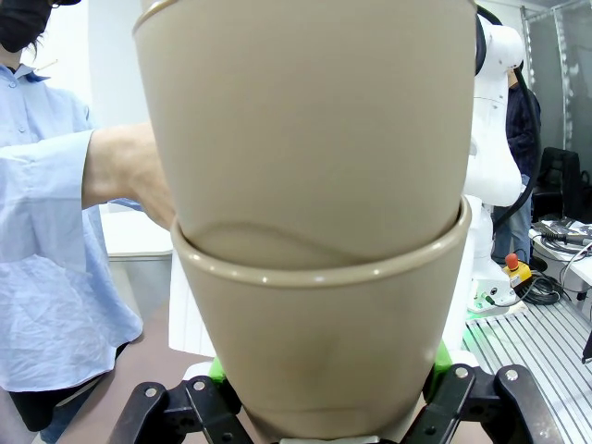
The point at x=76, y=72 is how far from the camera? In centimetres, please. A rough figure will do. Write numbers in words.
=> one hundred fifty-one centimetres
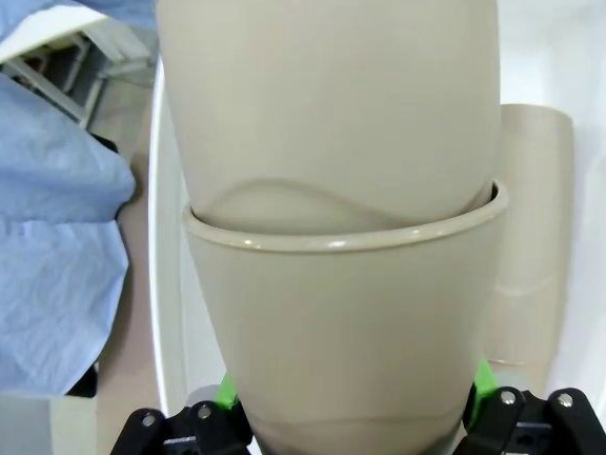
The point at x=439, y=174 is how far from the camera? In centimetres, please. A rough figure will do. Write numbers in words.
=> six centimetres
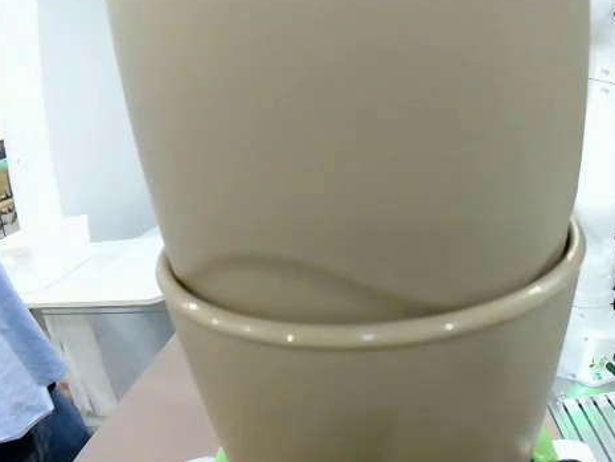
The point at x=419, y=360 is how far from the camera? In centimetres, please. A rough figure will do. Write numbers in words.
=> seven centimetres
